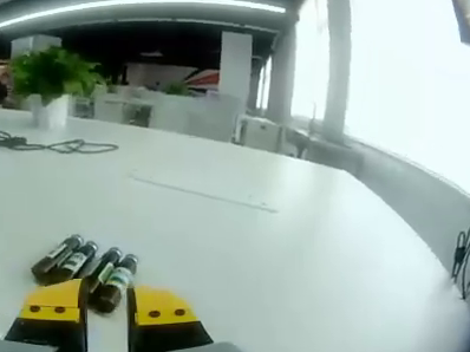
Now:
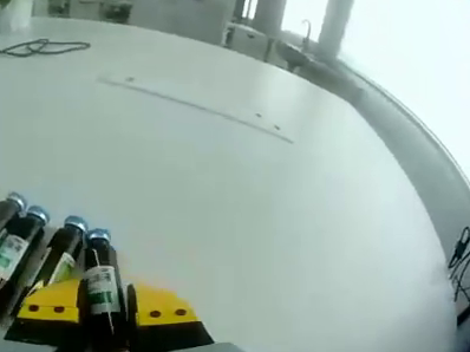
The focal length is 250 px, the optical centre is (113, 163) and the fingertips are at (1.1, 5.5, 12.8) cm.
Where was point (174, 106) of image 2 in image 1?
[184, 195]
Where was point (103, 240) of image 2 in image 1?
[128, 260]
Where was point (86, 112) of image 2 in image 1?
[118, 198]
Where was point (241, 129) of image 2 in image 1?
[245, 212]
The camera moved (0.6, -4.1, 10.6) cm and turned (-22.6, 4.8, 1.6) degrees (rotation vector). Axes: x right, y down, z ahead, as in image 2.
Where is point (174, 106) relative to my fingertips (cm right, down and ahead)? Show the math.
In image 1: (184, 195)
Lens distortion: too large to triangulate
Estimated depth ≈ 31.5 cm
Right of the camera ≈ 7.9 cm
Down from the camera ≈ -7.4 cm
From the fingertips = (right, down, depth) − fingertips = (7.9, -7.4, 31.5) − (1.1, 5.5, 12.8) = (6.8, -12.9, 18.7) cm
If I closed now, would that point be between the fingertips? no
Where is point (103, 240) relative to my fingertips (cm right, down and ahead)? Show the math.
In image 1: (128, 260)
Lens distortion: too large to triangulate
Estimated depth ≈ 14.0 cm
Right of the camera ≈ -0.6 cm
Down from the camera ≈ 4.5 cm
From the fingertips = (right, down, depth) − fingertips = (-0.6, 4.5, 14.0) − (1.1, 5.5, 12.8) = (-1.7, -1.0, 1.2) cm
If I closed now, would that point be between the fingertips? maybe
